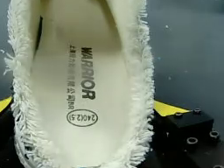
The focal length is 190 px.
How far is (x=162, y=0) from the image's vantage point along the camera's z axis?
0.293 m

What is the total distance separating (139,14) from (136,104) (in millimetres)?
49

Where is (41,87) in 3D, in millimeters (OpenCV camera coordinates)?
(-43, 3, 110)

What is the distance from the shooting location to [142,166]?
0.372 feet

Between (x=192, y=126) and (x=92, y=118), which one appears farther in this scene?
(x=92, y=118)

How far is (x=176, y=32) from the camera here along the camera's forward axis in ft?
0.751

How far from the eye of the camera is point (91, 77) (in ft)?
0.401

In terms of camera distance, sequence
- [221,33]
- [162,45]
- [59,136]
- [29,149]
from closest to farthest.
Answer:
1. [29,149]
2. [59,136]
3. [162,45]
4. [221,33]

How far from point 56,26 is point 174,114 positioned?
10.6 centimetres

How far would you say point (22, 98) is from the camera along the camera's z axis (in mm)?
75

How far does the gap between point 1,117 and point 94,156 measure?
5.0cm

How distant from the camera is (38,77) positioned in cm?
11.3

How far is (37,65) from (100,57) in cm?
4.5

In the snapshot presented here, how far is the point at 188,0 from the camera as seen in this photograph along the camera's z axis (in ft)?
1.048

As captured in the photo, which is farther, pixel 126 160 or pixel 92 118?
pixel 92 118

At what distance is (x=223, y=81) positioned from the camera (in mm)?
181

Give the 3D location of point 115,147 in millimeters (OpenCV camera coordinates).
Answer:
(3, 33, 93)
